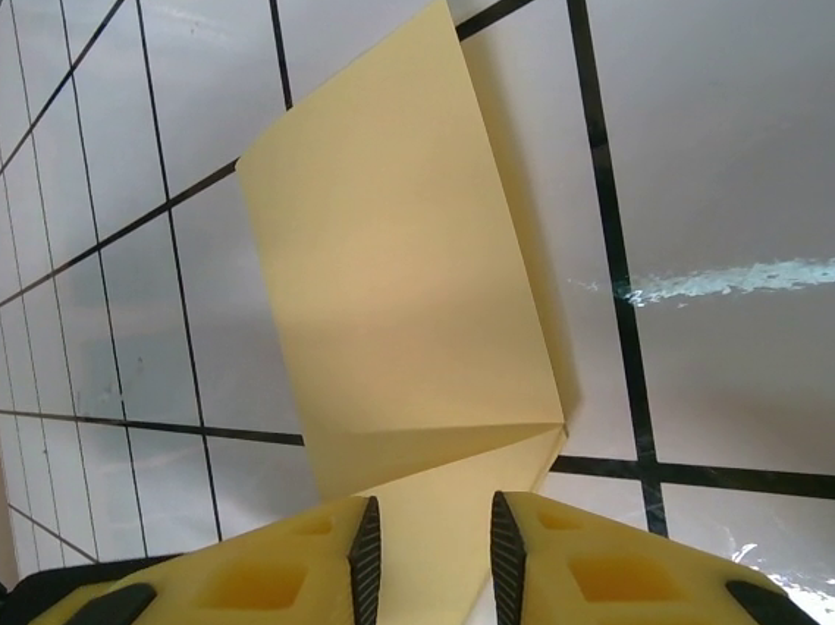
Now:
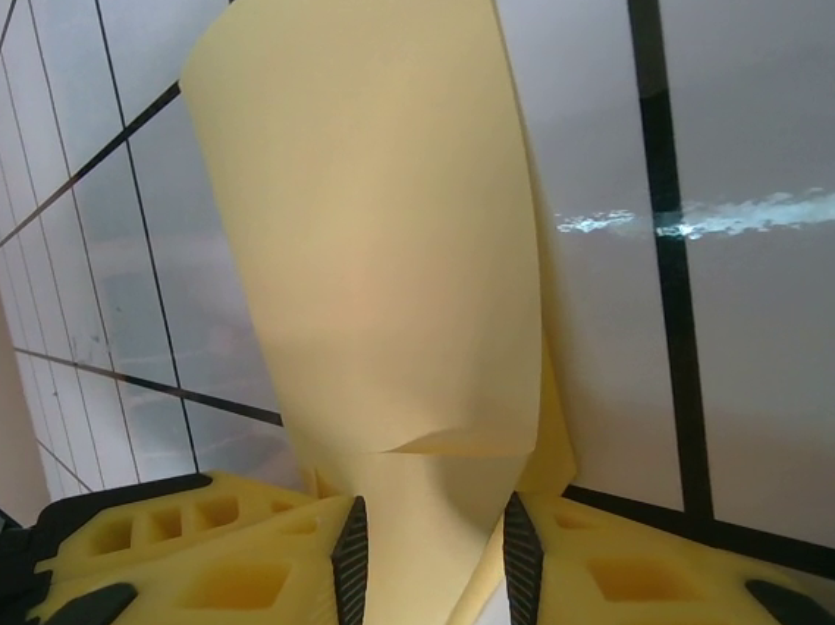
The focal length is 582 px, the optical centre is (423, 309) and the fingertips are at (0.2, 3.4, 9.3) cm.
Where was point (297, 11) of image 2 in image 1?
[347, 115]
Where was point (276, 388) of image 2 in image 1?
[302, 412]
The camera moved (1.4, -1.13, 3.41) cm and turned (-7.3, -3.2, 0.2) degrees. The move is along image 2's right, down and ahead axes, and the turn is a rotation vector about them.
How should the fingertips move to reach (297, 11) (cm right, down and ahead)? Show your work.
In image 1: (347, 115)
Lens distortion: small
With the camera's turn undone = (347, 115) rotated by (7.3, 3.2, -0.2) degrees = (376, 30)
Parallax in x = 376 - 297 = 79 px
Pixels from centre = 376 - 423 = -47 px
Depth = (focal length * move right - pixels from centre * move ahead) / parallax = (582 * 1.4 - (-47) * 3.41) / 79 = (814.8 - (-160.27)) / 79 = 975.07 / 79 = 12.3 cm
Right of the camera = (x - centre x) * depth / focal length = (297 - 423) * 12.3 / 582 = -2.7 cm
Down from the camera = (y - centre y) * depth / focal length = (11 - 309) * 12.3 / 582 = -6.3 cm
Offset = (right, down, depth) - fingertips = (-2.7, -6.3, 12.3) - (0.2, 3.4, 9.3) = (-2.9, -9.7, 3.0) cm
Between the fingers? no
